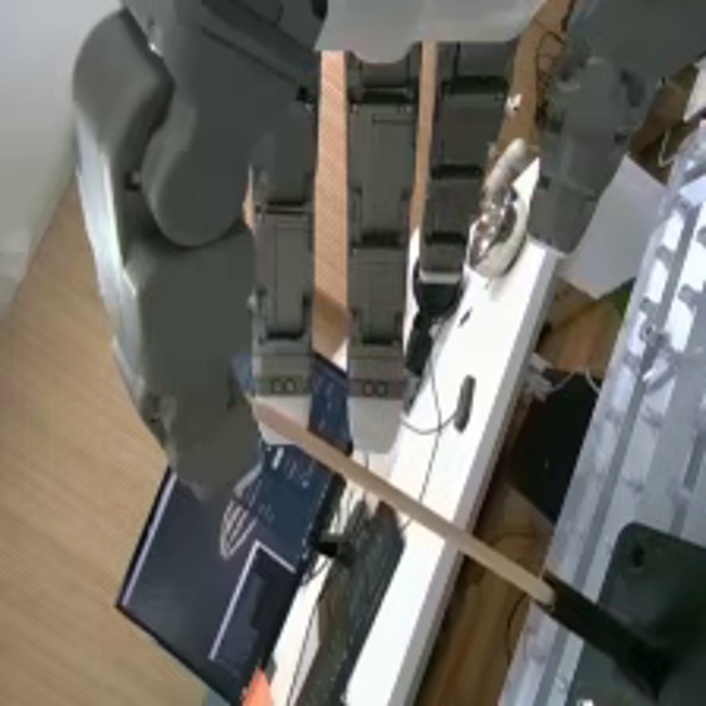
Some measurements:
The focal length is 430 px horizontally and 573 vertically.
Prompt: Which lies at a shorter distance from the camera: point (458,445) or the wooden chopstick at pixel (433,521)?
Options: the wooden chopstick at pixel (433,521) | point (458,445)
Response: the wooden chopstick at pixel (433,521)

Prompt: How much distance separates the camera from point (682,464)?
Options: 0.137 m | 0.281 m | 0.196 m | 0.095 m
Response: 0.196 m

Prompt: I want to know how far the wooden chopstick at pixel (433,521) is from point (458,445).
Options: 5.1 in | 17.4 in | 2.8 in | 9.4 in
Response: 17.4 in

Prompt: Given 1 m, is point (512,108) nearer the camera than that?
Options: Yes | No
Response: No

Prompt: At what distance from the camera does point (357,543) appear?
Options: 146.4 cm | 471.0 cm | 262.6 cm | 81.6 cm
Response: 81.6 cm

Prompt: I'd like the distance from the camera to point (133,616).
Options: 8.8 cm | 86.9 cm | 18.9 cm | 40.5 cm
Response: 86.9 cm

